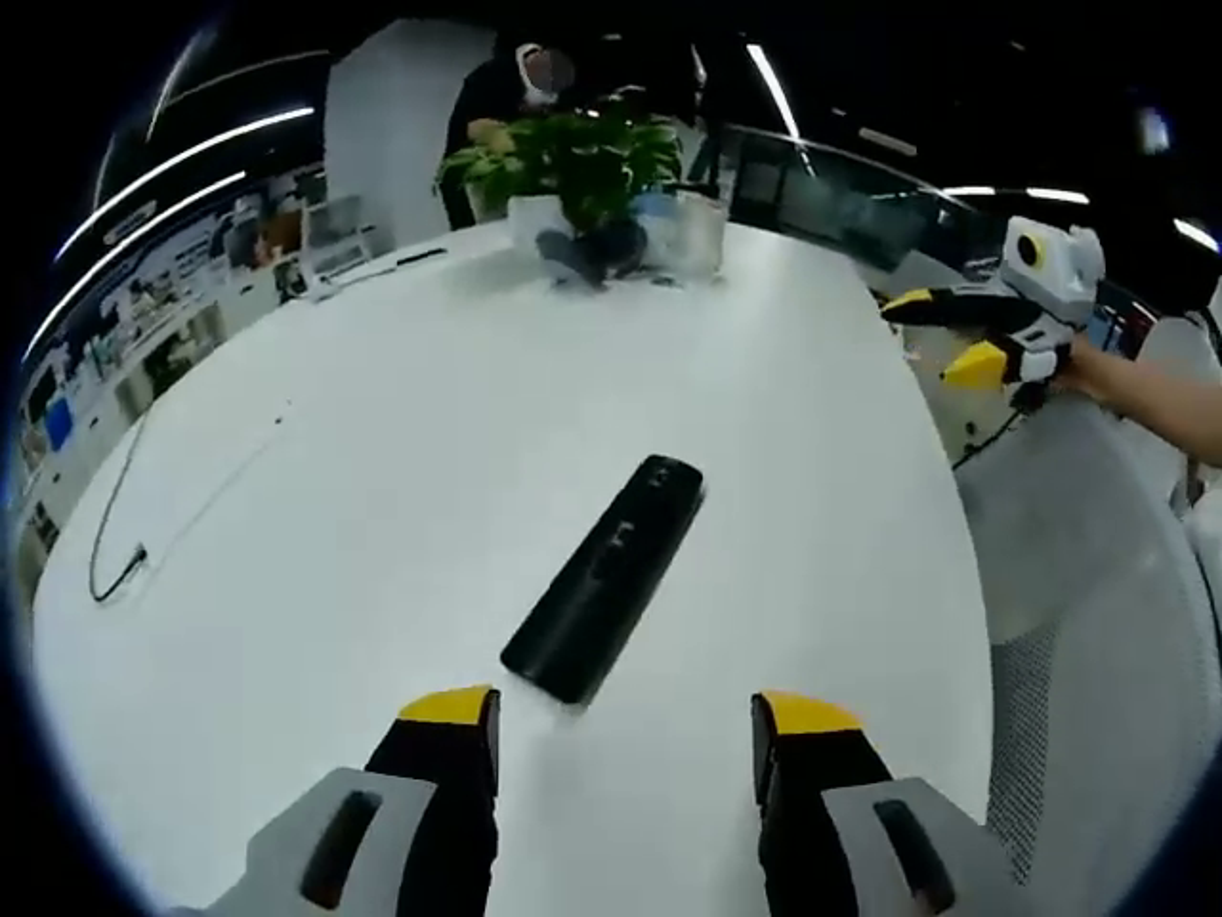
What's the remote's width, in centimeters?
Answer: Close to 4.3 centimetres.
How far does the camera sit from the remote, in centimeters?
Answer: Its depth is about 18.6 centimetres.
distance from camera to the plant, in centimeters?
Answer: The camera is 44.3 centimetres from the plant.
Along the viewing direction, how far away is the table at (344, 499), in centimeters?
Answer: About 22.0 centimetres from the camera.
